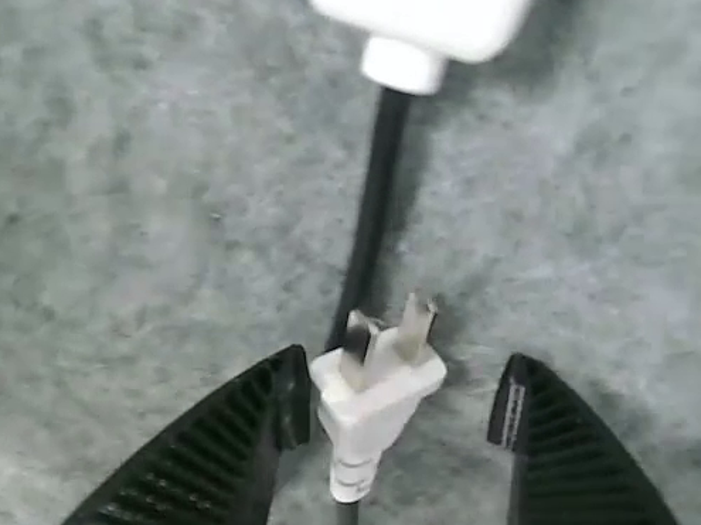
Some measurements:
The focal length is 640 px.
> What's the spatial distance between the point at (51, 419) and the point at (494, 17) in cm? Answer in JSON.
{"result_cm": 14.9}
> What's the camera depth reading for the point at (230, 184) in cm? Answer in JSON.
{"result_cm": 12.3}
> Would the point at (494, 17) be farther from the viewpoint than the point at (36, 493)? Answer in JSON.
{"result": false}
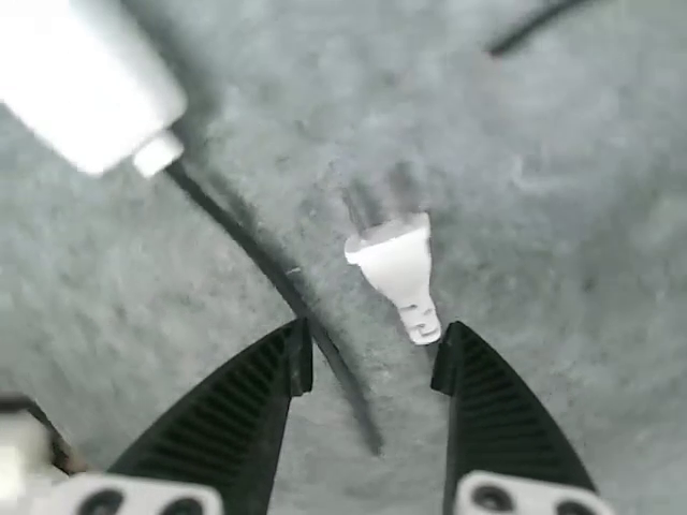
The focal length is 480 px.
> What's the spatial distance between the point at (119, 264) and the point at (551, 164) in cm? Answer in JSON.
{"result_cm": 13.1}
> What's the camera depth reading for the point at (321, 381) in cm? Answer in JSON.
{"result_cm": 17.0}
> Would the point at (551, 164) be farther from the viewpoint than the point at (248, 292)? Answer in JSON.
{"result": false}
